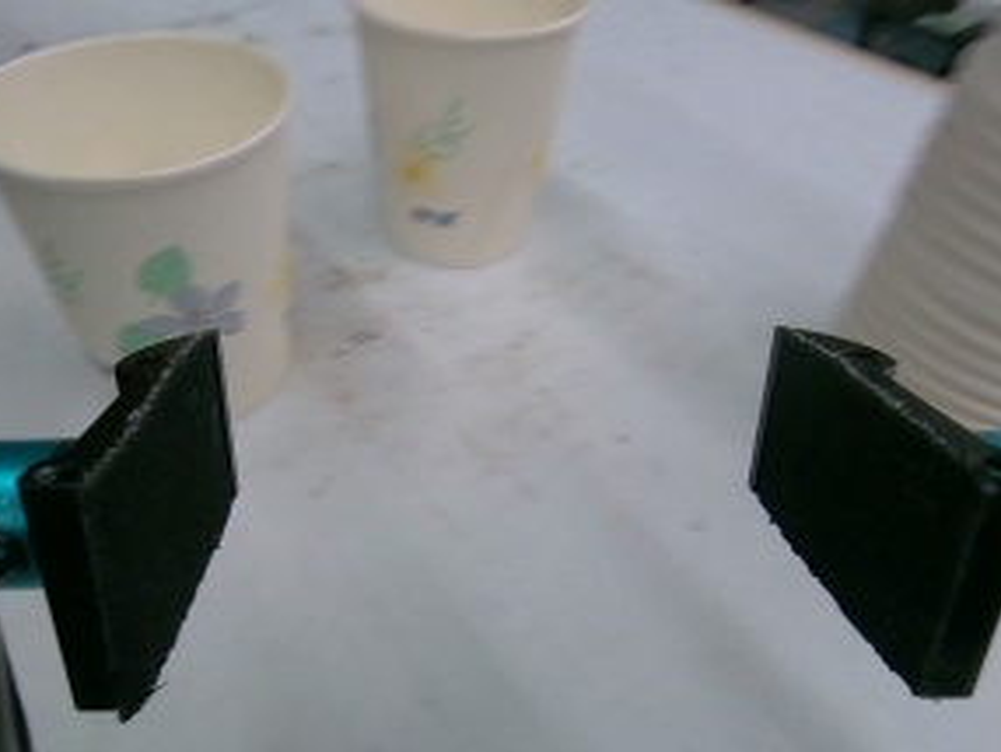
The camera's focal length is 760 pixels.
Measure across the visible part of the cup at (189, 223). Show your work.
Physical size ≈ 5.6 cm
Endpoints: (19, 223), (285, 223)
Size in the image = 285 - 19 = 266 px
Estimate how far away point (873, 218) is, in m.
0.293
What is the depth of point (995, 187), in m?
0.154
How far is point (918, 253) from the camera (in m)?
0.175
